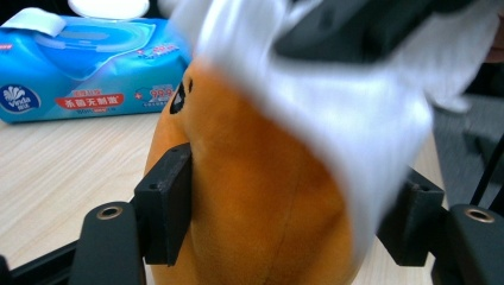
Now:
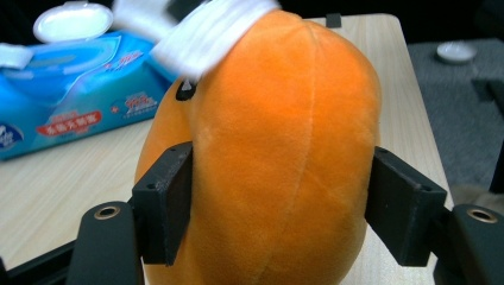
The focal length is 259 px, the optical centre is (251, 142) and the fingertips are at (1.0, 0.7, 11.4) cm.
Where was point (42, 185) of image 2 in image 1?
[50, 157]
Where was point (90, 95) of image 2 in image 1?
[118, 77]
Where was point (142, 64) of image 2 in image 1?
[176, 58]
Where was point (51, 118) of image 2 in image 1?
[74, 91]
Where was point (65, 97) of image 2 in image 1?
[94, 75]
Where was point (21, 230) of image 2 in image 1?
[24, 200]
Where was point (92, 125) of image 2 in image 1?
[111, 106]
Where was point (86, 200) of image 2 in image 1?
[95, 181]
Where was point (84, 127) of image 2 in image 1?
[104, 107]
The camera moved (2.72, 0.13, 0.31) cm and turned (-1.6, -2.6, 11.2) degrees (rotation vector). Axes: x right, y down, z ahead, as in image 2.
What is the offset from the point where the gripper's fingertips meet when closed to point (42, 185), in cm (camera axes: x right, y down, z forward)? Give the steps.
Match in image 1: (50, 157)
Lens distortion: small
Without the rotation = (50, 157) rotated by (1.6, 2.6, -11.2) degrees = (74, 186)
Disparity in x = 74 - 42 = 32 px
Pixels from centre = 74 - 251 = -177 px
Depth = (focal length × move right - pixels from centre × move ahead) / disparity = (259 × 2.72 - (-177) × 0.31) / 32 = (704.48 - (-54.87)) / 32 = 759.35 / 32 = 23.7 cm
Right of the camera ≈ -19.4 cm
Down from the camera ≈ 4.0 cm
Offset = (right, down, depth) - fingertips = (-19.4, 4.0, 23.7) - (1.0, 0.7, 11.4) = (-20.4, 3.3, 12.3) cm
Between the fingers? no
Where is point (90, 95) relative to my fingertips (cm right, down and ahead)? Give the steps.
Match in image 1: (118, 77)
Lens distortion: small
Without the rotation = (118, 77) rotated by (1.6, 2.6, -11.2) degrees = (121, 96)
Disparity in x = 121 - 90 = 31 px
Pixels from centre = 121 - 251 = -130 px
Depth = (focal length × move right - pixels from centre × move ahead) / disparity = (259 × 2.72 - (-130) × 0.31) / 31 = (704.48 - (-40.3)) / 31 = 744.78 / 31 = 24.0 cm
Right of the camera ≈ -15.1 cm
Down from the camera ≈ -4.4 cm
Offset = (right, down, depth) - fingertips = (-15.1, -4.4, 24.0) - (1.0, 0.7, 11.4) = (-16.1, -5.1, 12.6) cm
Between the fingers? no
